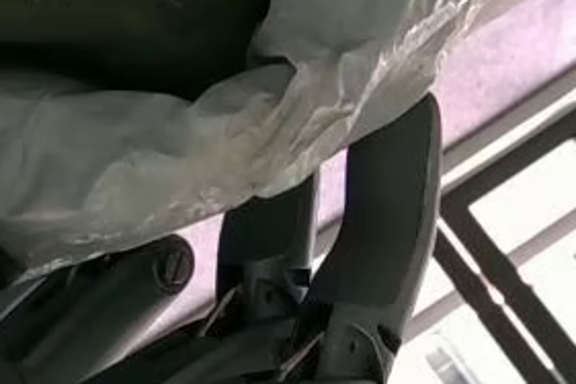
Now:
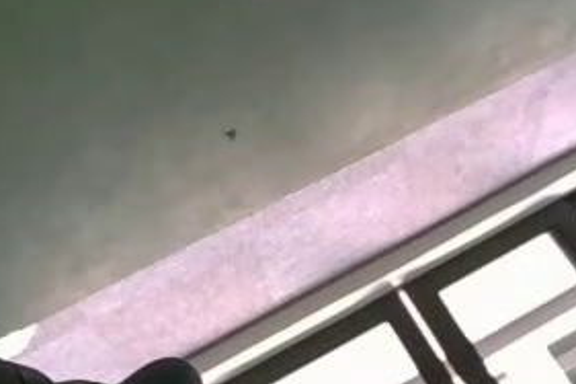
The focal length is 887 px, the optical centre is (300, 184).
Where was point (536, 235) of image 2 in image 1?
[561, 142]
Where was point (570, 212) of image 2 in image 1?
out of view
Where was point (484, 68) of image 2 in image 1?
out of view
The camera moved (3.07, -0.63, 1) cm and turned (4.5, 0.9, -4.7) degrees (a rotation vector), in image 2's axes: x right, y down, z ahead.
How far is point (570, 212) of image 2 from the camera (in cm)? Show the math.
Match in image 1: out of view, so can't triangulate
Estimated depth ≈ 332.3 cm
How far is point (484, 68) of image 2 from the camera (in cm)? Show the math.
Match in image 1: out of view, so can't triangulate
Estimated depth ≈ 75.0 cm
